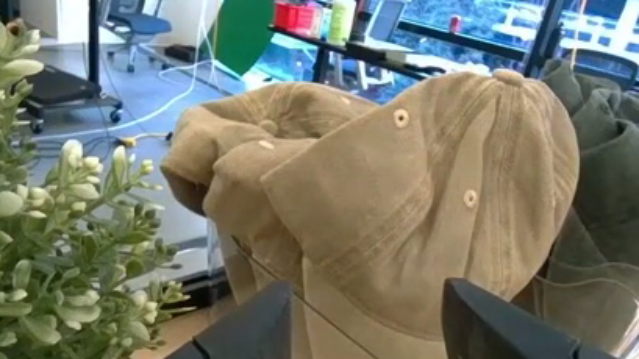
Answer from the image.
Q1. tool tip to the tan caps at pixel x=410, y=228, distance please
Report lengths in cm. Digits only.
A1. 12.3

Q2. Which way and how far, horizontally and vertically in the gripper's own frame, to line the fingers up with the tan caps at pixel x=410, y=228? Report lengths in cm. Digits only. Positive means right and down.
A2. 2.9, 2.7

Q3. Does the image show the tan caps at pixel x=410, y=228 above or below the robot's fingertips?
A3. above

